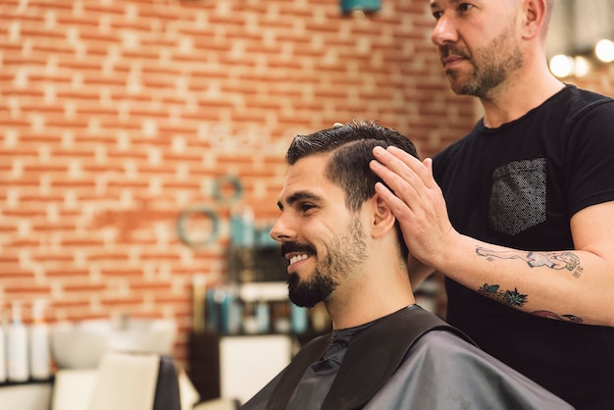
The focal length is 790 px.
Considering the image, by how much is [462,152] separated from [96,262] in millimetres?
3657

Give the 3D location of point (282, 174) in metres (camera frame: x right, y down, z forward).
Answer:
(-0.17, -0.22, 5.56)

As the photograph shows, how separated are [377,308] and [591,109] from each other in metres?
0.59

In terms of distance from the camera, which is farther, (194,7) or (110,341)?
(194,7)

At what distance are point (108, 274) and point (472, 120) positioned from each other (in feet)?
9.75

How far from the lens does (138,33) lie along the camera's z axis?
529 centimetres

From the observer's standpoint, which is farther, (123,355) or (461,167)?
(123,355)

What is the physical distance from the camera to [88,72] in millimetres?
5168

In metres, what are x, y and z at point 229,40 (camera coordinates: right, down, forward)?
(-0.54, -1.14, 5.52)

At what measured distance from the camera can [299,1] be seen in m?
5.73

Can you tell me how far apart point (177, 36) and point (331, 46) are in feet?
3.75

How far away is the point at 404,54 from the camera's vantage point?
5996 millimetres

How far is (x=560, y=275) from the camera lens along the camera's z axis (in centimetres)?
145

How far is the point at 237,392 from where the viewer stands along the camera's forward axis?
478 centimetres

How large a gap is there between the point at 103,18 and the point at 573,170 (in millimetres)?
4247

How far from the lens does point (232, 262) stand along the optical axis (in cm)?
530

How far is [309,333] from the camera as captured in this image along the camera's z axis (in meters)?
5.18

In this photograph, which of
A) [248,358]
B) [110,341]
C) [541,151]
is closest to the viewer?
[541,151]

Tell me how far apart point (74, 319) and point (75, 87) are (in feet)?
4.87

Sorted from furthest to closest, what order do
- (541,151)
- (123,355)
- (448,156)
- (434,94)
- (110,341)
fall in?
(434,94) > (110,341) > (123,355) > (448,156) > (541,151)

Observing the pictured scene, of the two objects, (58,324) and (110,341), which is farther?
(58,324)

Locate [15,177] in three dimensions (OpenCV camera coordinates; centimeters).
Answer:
(-182, -17, 495)

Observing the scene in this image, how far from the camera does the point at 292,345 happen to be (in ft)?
16.1
